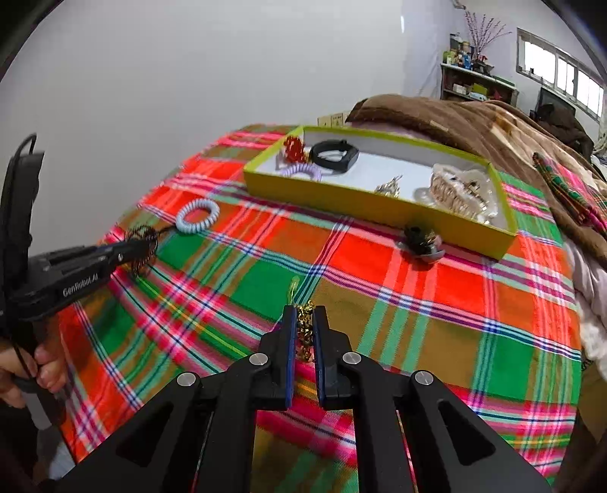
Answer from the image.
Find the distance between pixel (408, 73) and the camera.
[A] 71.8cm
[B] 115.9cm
B
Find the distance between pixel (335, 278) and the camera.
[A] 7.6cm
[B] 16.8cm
B
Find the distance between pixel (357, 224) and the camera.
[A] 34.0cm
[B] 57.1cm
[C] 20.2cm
C
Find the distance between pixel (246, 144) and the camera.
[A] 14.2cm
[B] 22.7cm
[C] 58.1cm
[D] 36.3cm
D
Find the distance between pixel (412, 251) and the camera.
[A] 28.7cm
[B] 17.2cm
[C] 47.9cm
B
